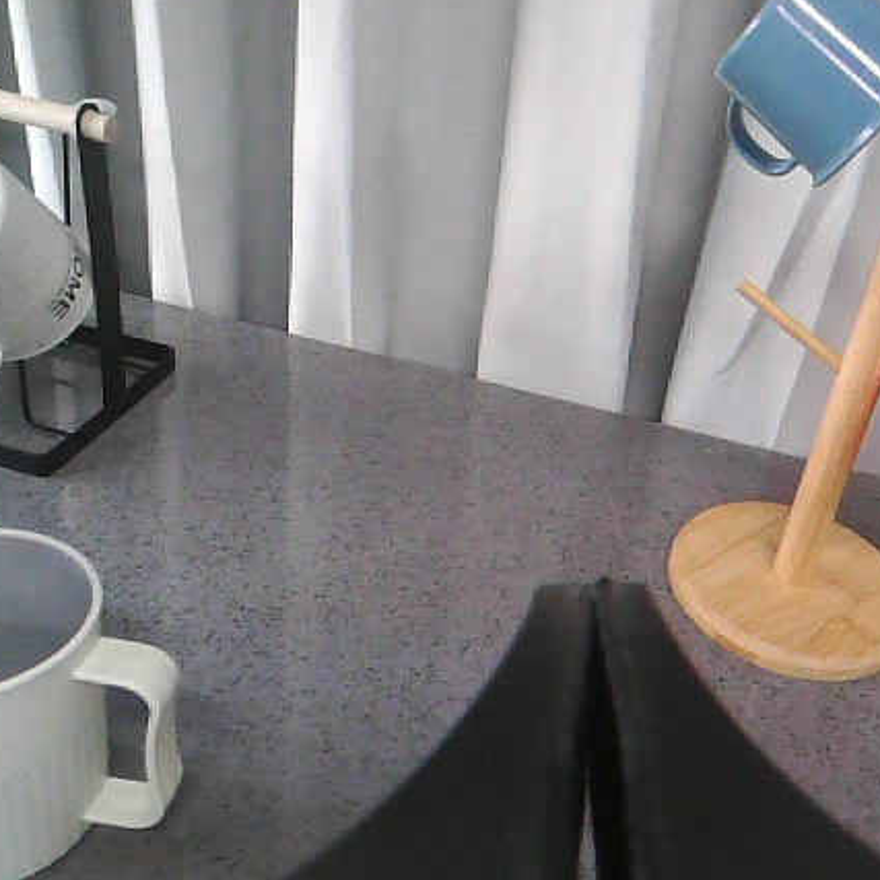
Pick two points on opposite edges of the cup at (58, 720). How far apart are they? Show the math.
Actual size ≈ 11.0 cm
Edge pixels: (58, 543), (58, 856)
Apparent size = 856 - 543 = 313 px
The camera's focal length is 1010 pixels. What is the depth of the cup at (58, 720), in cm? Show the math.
Depth = focal length * actual size / apparent size = 1010 * 11.0 / 313 = 35.5 cm
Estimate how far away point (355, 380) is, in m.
0.673
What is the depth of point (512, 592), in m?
0.520
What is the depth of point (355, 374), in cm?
67.8
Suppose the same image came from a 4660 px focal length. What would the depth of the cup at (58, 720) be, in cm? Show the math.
Depth = focal length * actual size / apparent size = 4660 * 11.0 / 313 = 163.8 cm
